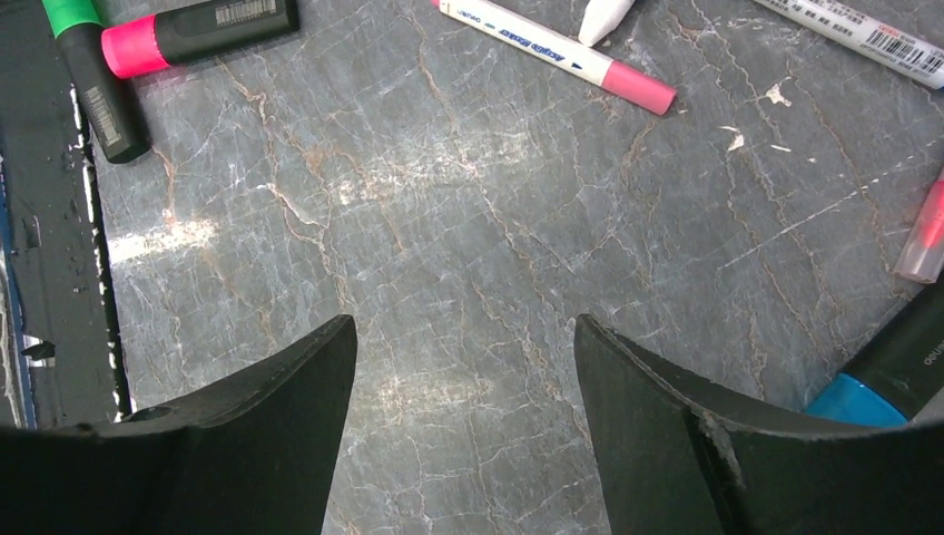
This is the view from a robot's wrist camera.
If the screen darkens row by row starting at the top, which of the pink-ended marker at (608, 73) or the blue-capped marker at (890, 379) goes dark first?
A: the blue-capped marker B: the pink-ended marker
B
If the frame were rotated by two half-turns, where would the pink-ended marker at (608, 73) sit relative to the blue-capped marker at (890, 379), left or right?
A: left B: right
A
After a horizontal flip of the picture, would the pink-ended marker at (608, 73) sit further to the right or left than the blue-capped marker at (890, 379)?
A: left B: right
B
